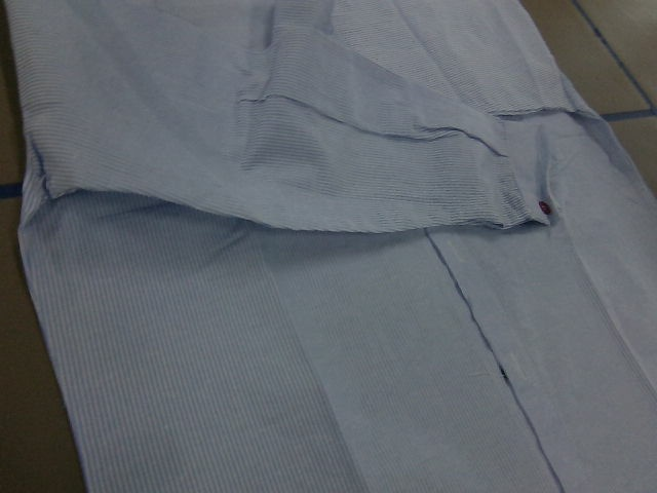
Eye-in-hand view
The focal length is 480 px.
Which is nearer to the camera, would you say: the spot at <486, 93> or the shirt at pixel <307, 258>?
The shirt at pixel <307, 258>.
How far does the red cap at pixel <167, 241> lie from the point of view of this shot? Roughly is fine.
I don't see a red cap.
